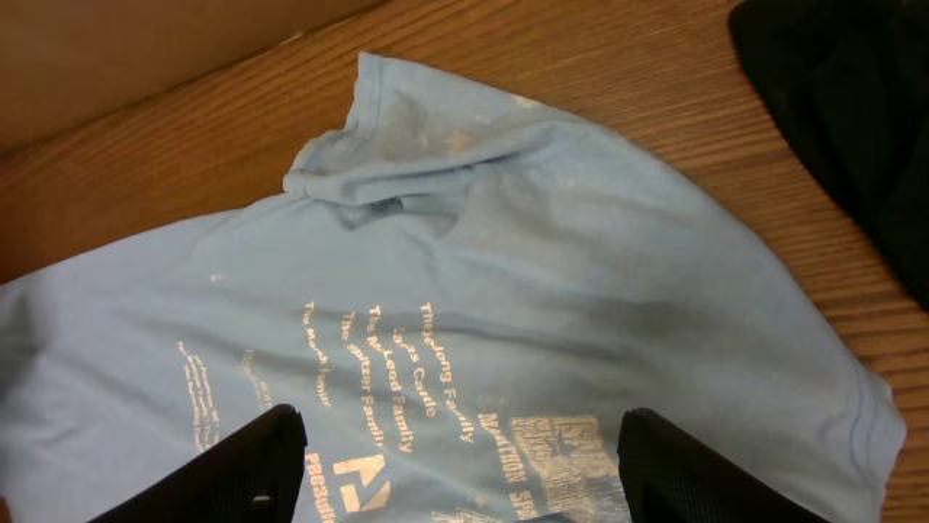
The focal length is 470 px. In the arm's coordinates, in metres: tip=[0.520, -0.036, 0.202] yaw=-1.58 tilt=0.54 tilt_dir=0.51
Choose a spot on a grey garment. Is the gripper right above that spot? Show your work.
Grey garment: at (491, 285)
Where the gripper would land: (555, 326)
Gap right in the image ≈ -0.041 m
Gap up in the image ≈ 0.025 m
Image right, in the arm's axes = (cos(yaw), sin(yaw)) = (cos(-1.58), sin(-1.58)) = (-0.009, -1.000)
Image up, in the arm's axes = (-sin(yaw), cos(yaw)) = (1.000, -0.009)
Move = gap right * image right + gap up * image up = -0.041 * (-0.009, -1.000) + 0.025 * (1.000, -0.009) = (0.025, 0.041) m
Goal = tip + move = (0.520, -0.036) + (0.025, 0.041) = (0.545, 0.005) m
Distance to move = sqrt(0.025^2 + 0.041^2) = 0.048 m
Lined up (within 0.02 m)? 0.048 >= 0.02, so no
